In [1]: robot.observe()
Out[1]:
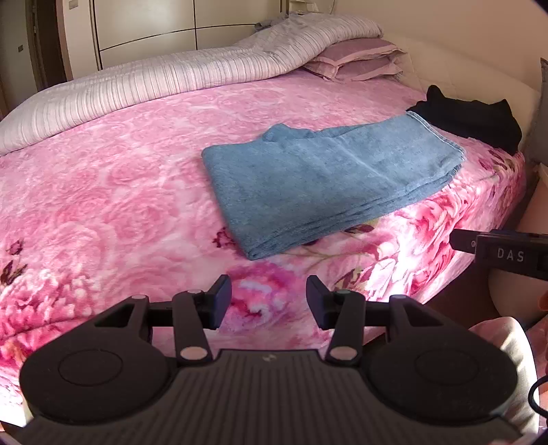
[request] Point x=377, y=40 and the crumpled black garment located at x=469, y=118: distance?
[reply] It comes to 63.6 cm.
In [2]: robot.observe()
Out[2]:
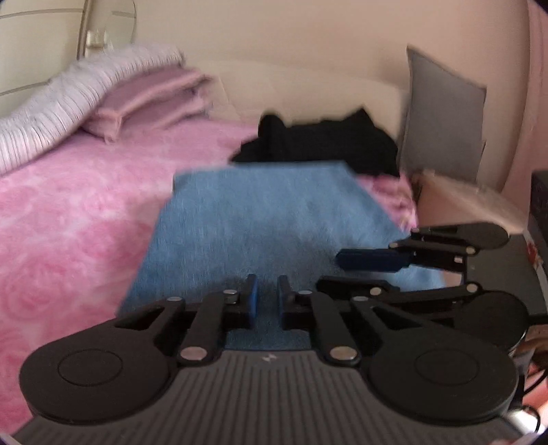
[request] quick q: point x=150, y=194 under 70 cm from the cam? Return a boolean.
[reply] True
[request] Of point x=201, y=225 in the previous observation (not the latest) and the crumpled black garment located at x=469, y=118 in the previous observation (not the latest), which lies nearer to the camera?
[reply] The nearer one is point x=201, y=225 in the previous observation (not the latest).
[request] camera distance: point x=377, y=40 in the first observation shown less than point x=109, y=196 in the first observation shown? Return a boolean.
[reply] False
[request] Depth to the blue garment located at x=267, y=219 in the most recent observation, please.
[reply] I'd say 22.0 cm.
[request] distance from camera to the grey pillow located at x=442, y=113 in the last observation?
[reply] About 62.0 cm from the camera.
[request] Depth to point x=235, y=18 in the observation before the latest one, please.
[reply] I'd estimate 174.5 cm.
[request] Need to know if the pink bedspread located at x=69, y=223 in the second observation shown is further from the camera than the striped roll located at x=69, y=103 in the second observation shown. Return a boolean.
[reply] False
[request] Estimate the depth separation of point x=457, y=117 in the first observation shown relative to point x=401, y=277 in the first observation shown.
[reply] Close to 19.0 cm.
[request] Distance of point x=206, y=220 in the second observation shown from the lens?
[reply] It's about 20.9 cm away.
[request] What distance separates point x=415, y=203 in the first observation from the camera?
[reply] Approximately 33.7 cm.
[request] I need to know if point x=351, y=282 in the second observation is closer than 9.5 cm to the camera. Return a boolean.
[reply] False
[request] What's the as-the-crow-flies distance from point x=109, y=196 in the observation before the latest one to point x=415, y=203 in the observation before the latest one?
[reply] Just about 47.4 cm.
